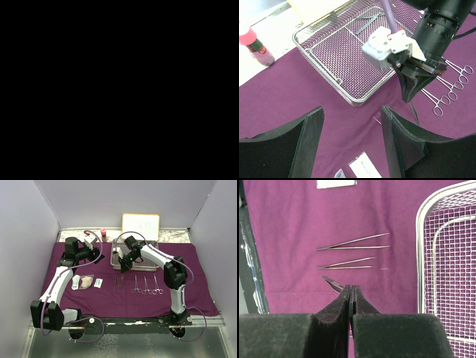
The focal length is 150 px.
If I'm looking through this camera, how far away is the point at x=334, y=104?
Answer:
About 37.6 cm.
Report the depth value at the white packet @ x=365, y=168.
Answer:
About 32.8 cm.
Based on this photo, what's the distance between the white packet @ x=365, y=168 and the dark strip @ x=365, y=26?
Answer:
About 41.1 cm.
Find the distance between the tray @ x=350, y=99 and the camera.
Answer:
About 31.9 cm.
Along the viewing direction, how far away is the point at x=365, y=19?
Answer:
About 48.2 cm.
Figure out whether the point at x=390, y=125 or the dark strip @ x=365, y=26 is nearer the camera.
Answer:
The point at x=390, y=125.
